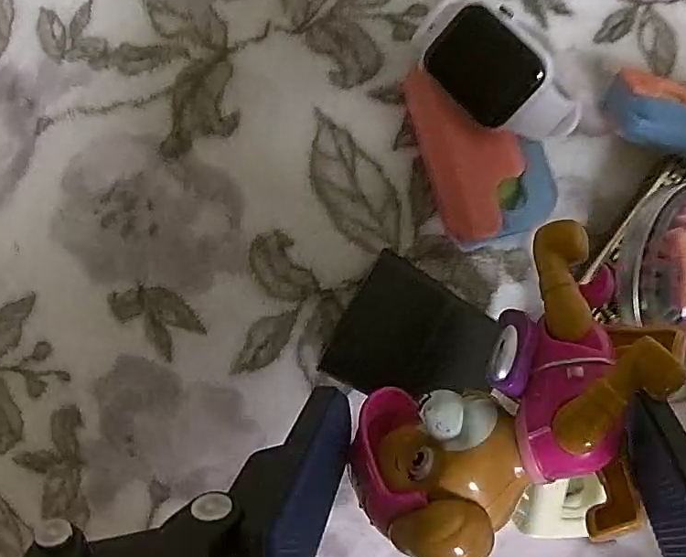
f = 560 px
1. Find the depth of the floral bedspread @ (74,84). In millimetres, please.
It's about 202 millimetres away.
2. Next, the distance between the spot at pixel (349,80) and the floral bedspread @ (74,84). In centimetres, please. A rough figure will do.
11 centimetres or so.
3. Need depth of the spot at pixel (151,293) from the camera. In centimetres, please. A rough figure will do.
About 19 centimetres from the camera.
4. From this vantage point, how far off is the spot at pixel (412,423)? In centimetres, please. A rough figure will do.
About 12 centimetres.
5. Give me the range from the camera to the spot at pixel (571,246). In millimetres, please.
That's 114 millimetres.
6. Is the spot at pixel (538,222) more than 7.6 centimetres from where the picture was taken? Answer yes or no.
yes
